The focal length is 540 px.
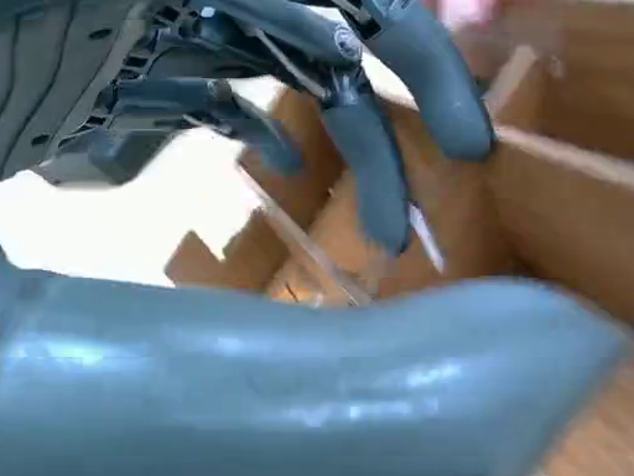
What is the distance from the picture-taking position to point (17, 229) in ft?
1.900

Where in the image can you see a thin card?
[296, 232]

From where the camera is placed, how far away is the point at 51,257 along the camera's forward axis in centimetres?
49.1

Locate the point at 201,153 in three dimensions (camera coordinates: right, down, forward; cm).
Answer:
(-10.6, -7.8, 50.7)

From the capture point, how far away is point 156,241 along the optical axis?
1.401ft

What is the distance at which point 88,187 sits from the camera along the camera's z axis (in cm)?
57.3

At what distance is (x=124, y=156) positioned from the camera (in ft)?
1.713

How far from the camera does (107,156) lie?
51.9cm

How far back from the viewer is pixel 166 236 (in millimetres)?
424

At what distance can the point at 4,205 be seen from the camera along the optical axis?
0.658 m
